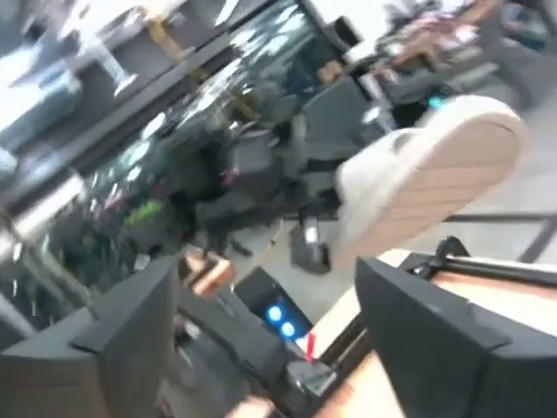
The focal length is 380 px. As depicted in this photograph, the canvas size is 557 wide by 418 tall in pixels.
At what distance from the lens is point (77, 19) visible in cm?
339.7

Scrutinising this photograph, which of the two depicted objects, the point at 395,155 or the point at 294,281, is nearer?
the point at 395,155

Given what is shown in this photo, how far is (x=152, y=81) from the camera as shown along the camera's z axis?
164.89 inches

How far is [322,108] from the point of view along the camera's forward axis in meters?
3.28

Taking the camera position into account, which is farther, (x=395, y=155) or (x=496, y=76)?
(x=496, y=76)

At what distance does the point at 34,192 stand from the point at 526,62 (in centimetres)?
474.7

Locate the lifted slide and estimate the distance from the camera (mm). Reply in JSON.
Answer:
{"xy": [441, 163], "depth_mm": 293}

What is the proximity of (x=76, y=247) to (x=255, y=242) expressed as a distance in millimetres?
2095

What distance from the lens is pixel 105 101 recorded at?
4.01 meters

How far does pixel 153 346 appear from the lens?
0.253 ft

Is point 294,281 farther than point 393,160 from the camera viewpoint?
Yes

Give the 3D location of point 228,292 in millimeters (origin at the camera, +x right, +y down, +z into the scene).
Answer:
(-253, 411, 1860)

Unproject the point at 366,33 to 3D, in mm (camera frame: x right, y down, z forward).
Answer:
(935, -1899, 4162)

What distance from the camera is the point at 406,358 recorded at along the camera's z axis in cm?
8.4

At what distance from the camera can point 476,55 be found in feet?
10.52

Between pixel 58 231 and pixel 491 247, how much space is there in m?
3.97

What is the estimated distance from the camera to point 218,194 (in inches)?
15.75

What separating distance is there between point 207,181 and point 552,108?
3240 mm
